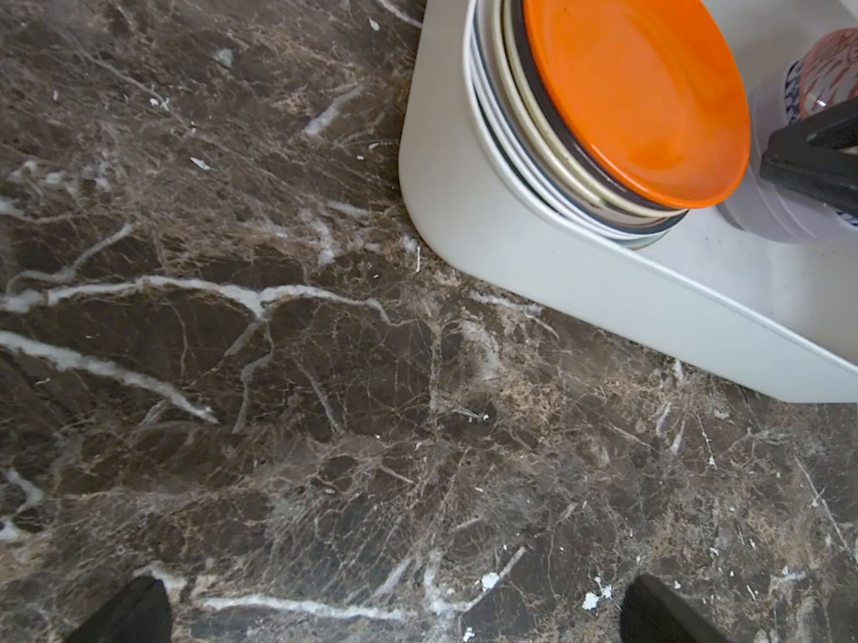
How far away from the fingertips is the pale lavender bowl near 766,214 (m)? Number only.
Answer: 0.347
